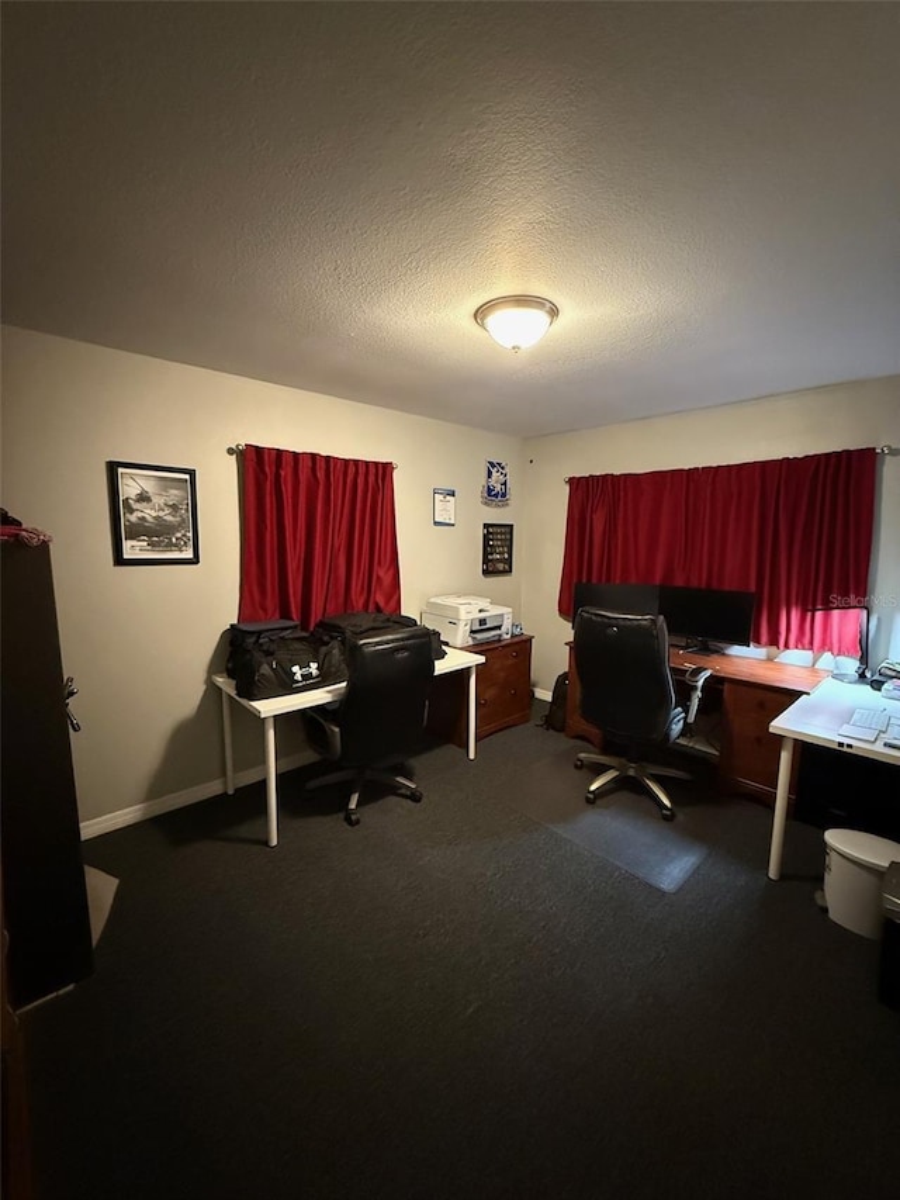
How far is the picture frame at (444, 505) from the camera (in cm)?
371.9
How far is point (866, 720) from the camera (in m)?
1.958
